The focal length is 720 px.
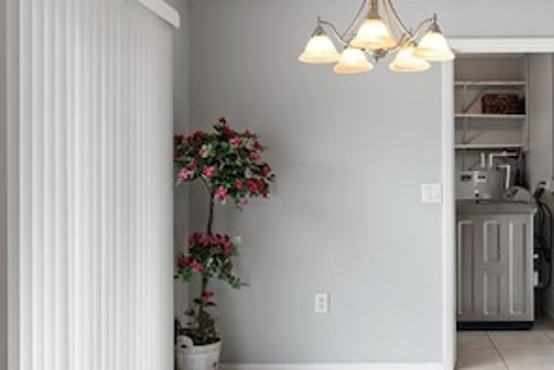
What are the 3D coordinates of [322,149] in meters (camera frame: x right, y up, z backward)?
(0.28, 0.22, -4.36)

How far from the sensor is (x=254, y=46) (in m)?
4.42

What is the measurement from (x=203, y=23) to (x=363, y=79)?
1029 millimetres

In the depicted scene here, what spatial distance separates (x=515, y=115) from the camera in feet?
20.1

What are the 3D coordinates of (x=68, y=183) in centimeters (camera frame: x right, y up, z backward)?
(-73, 1, -272)

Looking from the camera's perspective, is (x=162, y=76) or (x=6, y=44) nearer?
(x=6, y=44)

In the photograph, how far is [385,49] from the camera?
2.63 m

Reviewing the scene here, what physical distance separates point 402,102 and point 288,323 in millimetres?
1524

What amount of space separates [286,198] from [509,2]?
181 centimetres

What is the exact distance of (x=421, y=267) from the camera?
430 centimetres

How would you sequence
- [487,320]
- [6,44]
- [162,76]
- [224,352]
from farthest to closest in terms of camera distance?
1. [487,320]
2. [224,352]
3. [162,76]
4. [6,44]

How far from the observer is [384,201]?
432cm

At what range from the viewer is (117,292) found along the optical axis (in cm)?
319

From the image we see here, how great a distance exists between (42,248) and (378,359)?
2470 mm

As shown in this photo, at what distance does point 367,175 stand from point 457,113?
2.22 m

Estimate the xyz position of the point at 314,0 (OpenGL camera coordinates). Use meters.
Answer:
(0.24, 1.12, -4.36)

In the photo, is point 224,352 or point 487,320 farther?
point 487,320

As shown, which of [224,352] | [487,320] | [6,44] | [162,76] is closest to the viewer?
[6,44]

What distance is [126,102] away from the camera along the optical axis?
328 centimetres

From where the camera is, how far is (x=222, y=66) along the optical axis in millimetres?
4444

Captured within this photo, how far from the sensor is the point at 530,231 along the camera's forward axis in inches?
208

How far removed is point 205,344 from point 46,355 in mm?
1659

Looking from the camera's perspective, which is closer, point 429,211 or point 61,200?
point 61,200
